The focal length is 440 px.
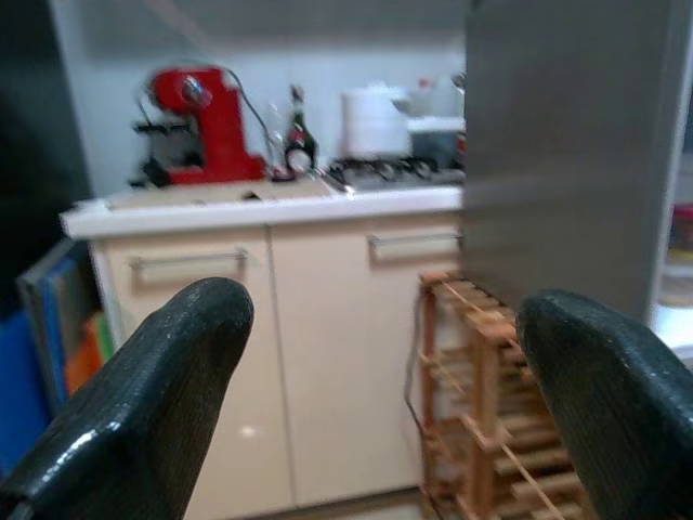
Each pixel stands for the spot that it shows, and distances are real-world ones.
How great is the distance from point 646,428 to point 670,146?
0.454 metres

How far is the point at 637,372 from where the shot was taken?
6.5cm

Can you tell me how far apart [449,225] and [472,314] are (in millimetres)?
225

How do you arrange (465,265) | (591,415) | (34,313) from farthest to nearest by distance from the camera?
(465,265) > (34,313) > (591,415)

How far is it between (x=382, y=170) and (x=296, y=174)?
22.6cm

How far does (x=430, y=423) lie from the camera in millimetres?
955

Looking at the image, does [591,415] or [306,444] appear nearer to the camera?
[591,415]

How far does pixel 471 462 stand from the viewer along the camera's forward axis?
0.734m

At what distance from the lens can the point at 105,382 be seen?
6.2 centimetres

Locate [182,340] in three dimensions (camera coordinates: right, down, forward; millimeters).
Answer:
(-27, 13, 70)

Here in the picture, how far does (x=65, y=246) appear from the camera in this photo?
2.750 ft

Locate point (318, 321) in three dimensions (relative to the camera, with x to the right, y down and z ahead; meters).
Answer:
(-0.060, 0.122, 0.890)

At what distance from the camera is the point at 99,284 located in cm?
85.2

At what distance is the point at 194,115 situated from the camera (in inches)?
41.92

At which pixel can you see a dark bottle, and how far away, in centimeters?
[300, 137], 118.8 centimeters

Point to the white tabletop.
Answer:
(260, 206)

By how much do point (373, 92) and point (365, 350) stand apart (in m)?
0.623

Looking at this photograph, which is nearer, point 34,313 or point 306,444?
point 34,313

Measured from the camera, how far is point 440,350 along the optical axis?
931 millimetres

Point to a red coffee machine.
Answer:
(200, 124)

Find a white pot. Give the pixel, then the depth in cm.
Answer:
(374,120), 109.3 cm
